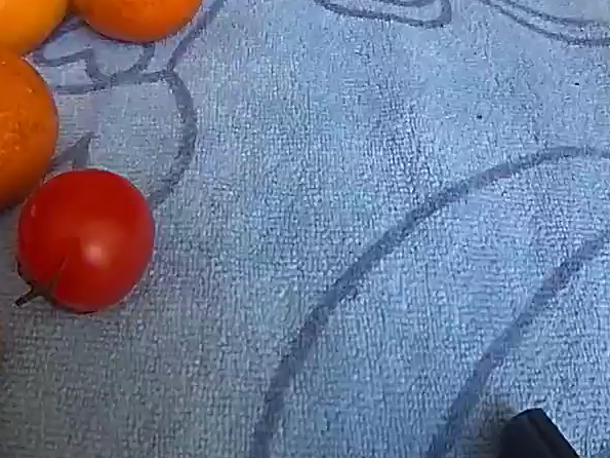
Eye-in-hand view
<question>Grasp planning: width of the red tomato at pixel (85, 233)?
Options: 2.7 cm | 1.3 cm</question>
<answer>2.7 cm</answer>
<question>What distance is the red tomato at pixel (85, 233) from the camera at?
Options: 2.8 cm | 11.3 cm | 1.4 cm | 5.6 cm</question>
<answer>11.3 cm</answer>
